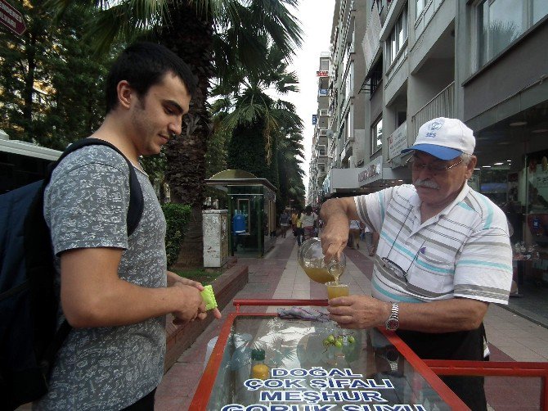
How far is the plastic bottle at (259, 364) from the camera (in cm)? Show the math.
Endpoints: (260, 347), (259, 379)
Actual span ~ 13.5 cm
Apparent span = sqrt((260 - 259)**2 + (379 - 347)**2) = 32 px
Focal length ~ 390 px
Distance = focal length * actual span / apparent span = 390 * 13.5 / 32 = 164.5 cm
